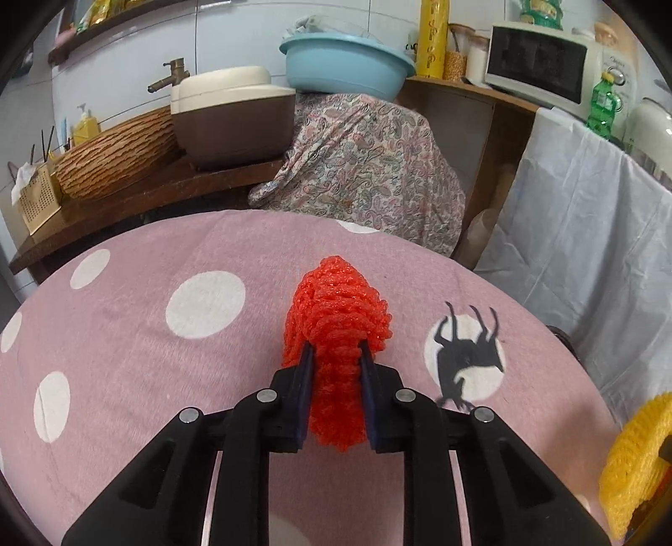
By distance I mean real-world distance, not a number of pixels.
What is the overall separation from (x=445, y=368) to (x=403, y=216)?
50.2 centimetres

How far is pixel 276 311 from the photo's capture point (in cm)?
18.5

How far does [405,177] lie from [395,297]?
0.43 metres

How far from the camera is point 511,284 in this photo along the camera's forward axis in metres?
0.49

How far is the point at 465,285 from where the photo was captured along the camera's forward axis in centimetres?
21.5

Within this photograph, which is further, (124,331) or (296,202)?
(296,202)

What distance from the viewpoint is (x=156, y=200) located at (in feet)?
1.20

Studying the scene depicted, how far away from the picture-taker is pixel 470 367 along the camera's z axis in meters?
0.16

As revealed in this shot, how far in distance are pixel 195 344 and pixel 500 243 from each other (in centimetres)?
61.3

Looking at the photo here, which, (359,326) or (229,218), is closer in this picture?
(359,326)

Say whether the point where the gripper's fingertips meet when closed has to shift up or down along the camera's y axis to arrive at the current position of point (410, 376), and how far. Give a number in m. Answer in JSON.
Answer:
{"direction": "down", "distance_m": 0.027}

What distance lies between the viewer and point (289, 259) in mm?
226

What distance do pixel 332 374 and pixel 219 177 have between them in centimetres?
42.7

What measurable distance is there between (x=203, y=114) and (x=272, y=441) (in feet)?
1.45

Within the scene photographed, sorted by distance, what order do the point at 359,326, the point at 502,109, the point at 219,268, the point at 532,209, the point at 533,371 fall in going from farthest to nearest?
the point at 502,109, the point at 532,209, the point at 219,268, the point at 533,371, the point at 359,326

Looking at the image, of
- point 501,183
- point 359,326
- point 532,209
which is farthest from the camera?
point 501,183

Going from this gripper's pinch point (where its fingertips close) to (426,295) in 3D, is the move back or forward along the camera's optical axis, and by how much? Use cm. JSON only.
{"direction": "forward", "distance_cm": 7.3}

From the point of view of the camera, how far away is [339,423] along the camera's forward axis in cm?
9.8

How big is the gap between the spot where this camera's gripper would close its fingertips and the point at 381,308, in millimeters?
31

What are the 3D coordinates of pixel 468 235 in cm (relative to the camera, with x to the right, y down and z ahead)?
(38.8, -13.6, 69.1)

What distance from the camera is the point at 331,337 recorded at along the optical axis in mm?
110

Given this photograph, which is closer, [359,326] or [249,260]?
[359,326]

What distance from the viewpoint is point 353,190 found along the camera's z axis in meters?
0.53

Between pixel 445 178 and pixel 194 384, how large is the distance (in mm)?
747

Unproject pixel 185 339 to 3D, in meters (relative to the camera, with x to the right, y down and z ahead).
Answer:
(-0.111, 0.043, 0.160)

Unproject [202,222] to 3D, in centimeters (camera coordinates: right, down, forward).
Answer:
(-15.7, -6.8, 26.5)

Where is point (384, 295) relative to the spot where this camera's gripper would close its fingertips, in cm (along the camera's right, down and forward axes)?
(3.7, -2.3, 7.1)
